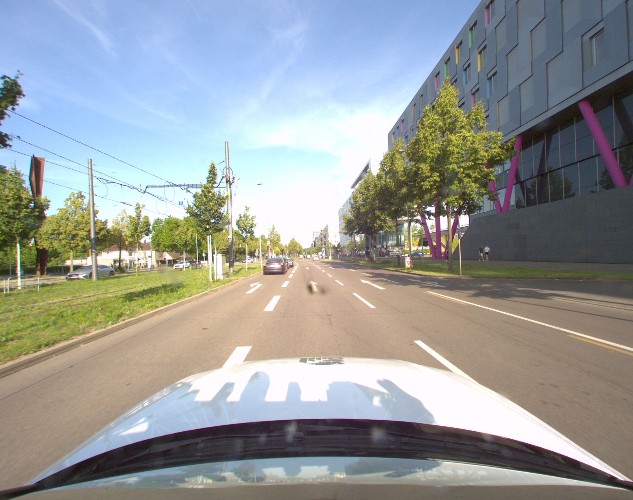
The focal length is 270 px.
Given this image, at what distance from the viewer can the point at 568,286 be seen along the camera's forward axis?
10.6m

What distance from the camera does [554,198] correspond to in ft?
78.0

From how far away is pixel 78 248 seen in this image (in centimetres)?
3488

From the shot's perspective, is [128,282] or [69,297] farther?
[128,282]

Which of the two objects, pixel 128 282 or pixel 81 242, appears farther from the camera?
pixel 81 242

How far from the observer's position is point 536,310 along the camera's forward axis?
684 cm

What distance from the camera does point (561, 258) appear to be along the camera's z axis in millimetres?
21457

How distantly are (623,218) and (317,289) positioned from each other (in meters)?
20.4

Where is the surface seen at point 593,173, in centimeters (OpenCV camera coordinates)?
(2115, -574, 2056)

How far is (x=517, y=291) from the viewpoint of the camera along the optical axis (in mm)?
10221

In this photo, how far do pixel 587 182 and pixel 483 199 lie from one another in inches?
484

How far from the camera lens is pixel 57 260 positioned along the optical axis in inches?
2676

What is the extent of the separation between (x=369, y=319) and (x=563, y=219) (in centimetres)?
2379

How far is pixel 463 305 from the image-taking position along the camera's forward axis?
25.5 feet

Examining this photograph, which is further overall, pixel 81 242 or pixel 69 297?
pixel 81 242

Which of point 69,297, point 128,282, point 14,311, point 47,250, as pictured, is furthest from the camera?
point 47,250

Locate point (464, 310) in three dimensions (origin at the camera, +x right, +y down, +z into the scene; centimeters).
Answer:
(399, 160, 722)

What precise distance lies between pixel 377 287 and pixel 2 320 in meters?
12.8

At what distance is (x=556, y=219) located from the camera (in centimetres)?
2175

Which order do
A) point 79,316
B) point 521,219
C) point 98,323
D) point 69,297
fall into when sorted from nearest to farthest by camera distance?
1. point 98,323
2. point 79,316
3. point 69,297
4. point 521,219

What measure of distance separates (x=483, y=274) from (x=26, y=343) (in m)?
19.5

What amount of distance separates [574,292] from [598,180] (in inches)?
694

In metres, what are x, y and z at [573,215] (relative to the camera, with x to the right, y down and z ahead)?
(19.45, -2.56, 20.41)
